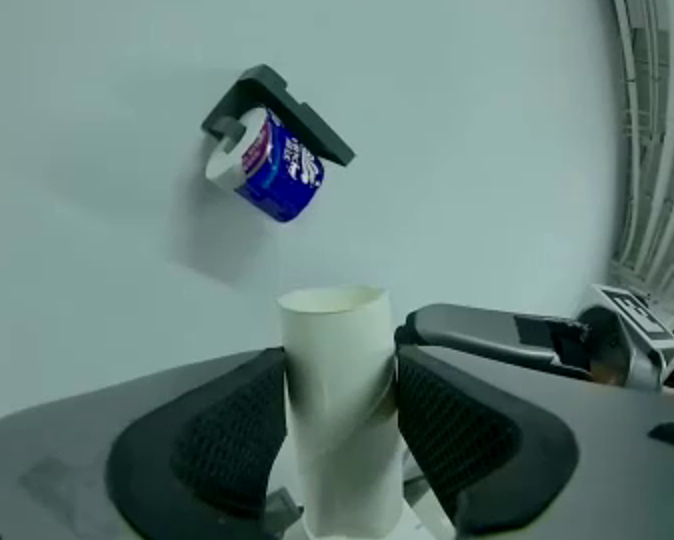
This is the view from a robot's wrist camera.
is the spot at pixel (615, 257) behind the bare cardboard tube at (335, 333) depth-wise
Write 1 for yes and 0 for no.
1
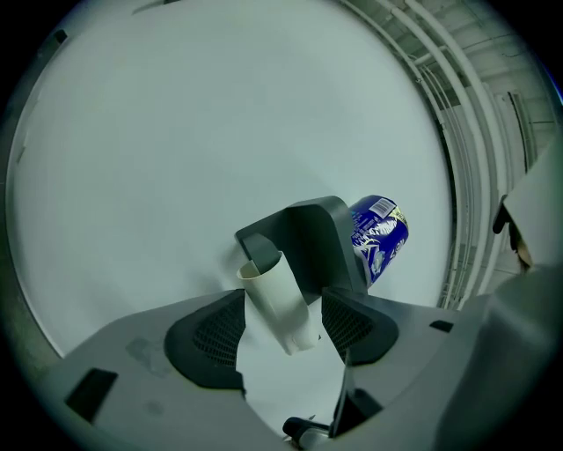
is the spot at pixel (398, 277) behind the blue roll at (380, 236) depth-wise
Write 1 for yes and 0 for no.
1
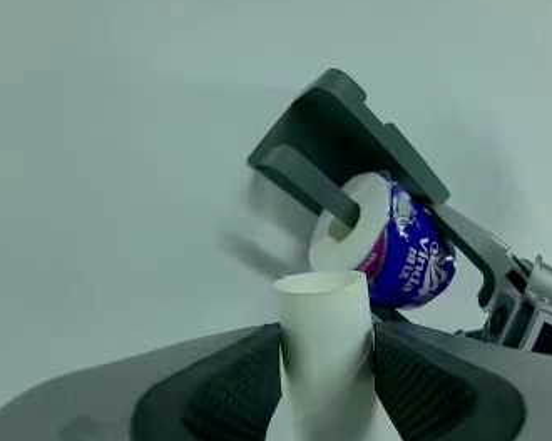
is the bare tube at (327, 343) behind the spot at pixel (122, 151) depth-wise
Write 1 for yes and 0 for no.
0
